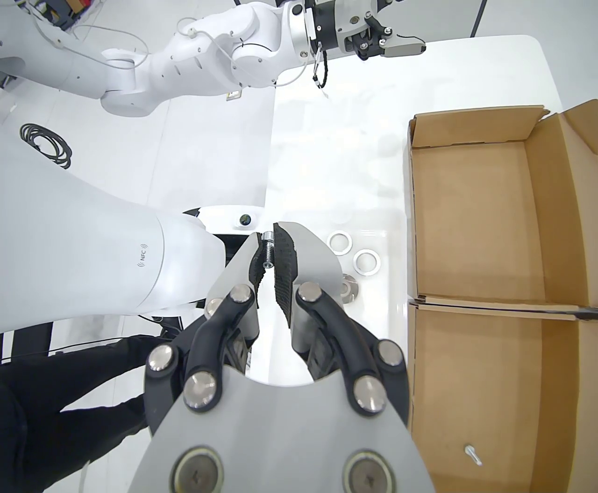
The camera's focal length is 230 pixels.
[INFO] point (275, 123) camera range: 540 mm
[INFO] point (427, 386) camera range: 351 mm
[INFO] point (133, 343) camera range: 1024 mm
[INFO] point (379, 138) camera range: 455 mm
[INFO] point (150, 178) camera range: 1572 mm
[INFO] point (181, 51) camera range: 338 mm
